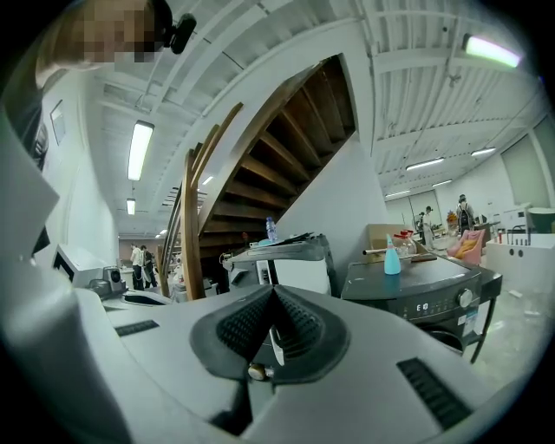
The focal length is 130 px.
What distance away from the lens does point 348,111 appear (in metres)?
1.35

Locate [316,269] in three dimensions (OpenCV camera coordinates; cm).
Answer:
(23.2, 29.6, 72.0)

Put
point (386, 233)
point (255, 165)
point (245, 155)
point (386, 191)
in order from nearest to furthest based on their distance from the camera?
point (245, 155) → point (255, 165) → point (386, 233) → point (386, 191)

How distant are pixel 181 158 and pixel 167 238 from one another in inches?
52.90

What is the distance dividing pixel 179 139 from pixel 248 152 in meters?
1.35

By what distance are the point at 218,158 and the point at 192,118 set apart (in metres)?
0.62

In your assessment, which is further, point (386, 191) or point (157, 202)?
point (386, 191)

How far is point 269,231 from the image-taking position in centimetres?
102.0

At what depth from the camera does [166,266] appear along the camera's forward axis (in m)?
2.01

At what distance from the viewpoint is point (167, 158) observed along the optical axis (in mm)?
1675

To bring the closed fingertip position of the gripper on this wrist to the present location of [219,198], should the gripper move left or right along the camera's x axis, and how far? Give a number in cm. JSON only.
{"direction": "left", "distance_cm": 53.9}

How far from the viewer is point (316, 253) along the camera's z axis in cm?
77.6

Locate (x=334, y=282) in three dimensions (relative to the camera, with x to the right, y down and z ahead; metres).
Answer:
(0.749, 0.838, 1.542)

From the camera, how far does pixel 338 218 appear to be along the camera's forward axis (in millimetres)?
1830

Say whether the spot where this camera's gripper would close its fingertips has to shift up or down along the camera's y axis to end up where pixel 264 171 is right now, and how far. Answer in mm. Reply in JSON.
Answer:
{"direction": "up", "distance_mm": 570}

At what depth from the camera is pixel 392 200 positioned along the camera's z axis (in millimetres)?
4939

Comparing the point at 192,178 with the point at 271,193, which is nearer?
the point at 192,178

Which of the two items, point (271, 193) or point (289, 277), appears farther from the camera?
point (271, 193)

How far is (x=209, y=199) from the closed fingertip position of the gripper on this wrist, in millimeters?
1338

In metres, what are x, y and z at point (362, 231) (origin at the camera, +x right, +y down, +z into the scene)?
(1.213, 0.190, 1.678)

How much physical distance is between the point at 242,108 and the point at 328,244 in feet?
5.99

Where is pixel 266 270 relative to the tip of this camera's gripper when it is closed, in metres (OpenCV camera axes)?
(-0.056, 0.249, 0.628)

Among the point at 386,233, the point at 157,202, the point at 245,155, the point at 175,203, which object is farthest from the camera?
the point at 157,202

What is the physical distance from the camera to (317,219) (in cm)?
196.4

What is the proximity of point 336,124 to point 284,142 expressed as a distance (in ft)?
2.72

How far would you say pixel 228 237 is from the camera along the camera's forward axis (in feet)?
6.03

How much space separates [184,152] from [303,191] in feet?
6.16
